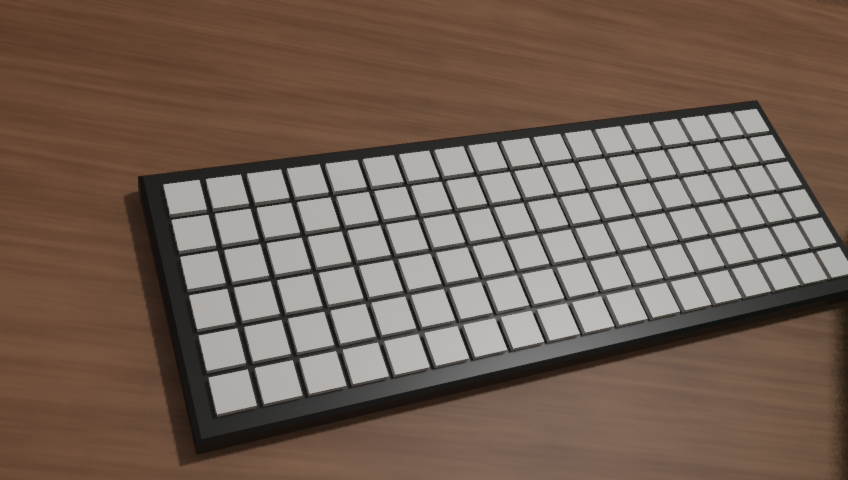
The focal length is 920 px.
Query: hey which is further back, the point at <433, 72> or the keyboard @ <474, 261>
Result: the point at <433, 72>
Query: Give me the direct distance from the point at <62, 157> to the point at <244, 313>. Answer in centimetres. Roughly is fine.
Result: About 12cm, straight-line.
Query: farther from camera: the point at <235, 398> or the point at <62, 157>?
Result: The point at <62, 157>, by depth.
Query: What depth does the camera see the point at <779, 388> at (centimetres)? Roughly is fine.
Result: Close to 46cm.
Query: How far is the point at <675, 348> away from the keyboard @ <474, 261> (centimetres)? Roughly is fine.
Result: Straight line: 11cm.
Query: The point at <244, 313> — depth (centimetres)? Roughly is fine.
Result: It's roughly 39cm from the lens.
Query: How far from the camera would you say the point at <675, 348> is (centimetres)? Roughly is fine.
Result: Approximately 45cm.
